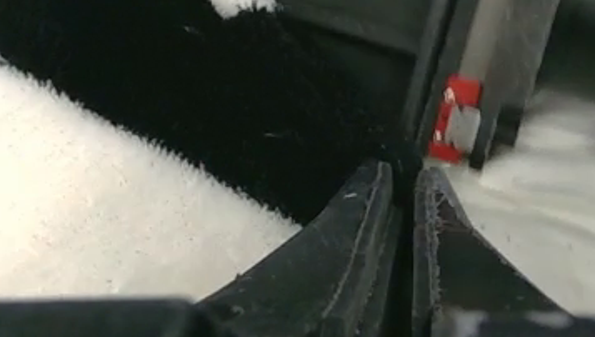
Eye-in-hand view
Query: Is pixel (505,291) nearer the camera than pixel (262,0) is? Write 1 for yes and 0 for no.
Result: 1
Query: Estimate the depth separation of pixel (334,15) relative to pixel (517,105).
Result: 3 cm
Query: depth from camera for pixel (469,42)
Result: 16 cm
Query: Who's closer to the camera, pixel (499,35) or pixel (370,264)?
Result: pixel (370,264)
